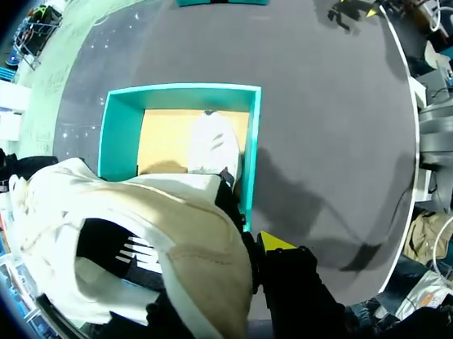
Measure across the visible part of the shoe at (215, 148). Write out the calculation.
Real size ≈ 9.6 cm
Edges: (190, 145), (239, 152)
Size in pixels = √((239 - 190)² + (152 - 145)²) = 49 px
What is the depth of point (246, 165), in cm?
30.8
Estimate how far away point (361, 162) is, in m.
0.409
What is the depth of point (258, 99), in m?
0.248
